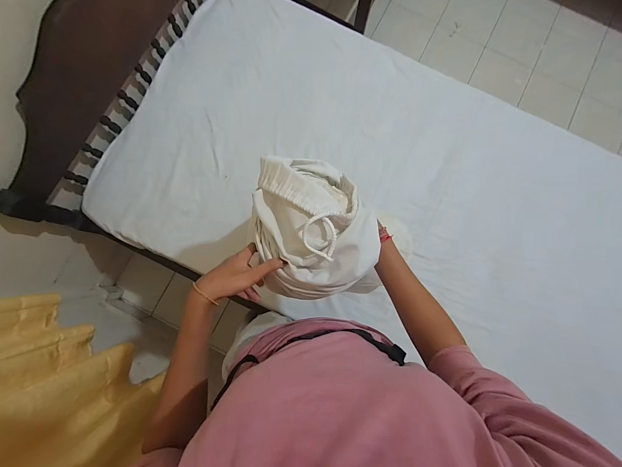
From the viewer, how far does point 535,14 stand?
1.551 metres

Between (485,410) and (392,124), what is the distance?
2.952 ft

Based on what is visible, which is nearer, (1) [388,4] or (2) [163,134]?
(2) [163,134]

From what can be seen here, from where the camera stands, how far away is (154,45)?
0.923 metres

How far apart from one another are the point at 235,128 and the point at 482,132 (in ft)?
2.776

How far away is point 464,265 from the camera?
978 millimetres

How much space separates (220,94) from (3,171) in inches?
24.18

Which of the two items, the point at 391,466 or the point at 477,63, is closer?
the point at 391,466

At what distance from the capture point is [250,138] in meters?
0.969

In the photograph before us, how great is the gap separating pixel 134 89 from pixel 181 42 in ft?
0.743

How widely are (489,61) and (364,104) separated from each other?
3.722 ft

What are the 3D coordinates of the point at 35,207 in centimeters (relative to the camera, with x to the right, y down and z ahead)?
(-77.6, -7.3, 79.9)

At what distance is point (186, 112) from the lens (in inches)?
37.35

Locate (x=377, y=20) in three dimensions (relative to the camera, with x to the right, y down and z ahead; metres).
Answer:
(0.388, -1.240, 1.652)

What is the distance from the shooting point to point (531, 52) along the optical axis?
5.355ft

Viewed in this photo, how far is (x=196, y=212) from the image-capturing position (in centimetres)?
91.6

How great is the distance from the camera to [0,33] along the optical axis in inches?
22.20

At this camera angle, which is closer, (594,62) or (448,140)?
(448,140)

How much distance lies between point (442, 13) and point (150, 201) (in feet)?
6.100

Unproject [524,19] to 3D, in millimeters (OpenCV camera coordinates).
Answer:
(1192, -1192, 1585)

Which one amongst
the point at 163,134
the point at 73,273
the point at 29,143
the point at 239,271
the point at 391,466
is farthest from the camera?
the point at 73,273

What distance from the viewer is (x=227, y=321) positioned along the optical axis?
1384 millimetres

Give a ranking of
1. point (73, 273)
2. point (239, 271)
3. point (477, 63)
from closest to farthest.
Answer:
1. point (239, 271)
2. point (73, 273)
3. point (477, 63)
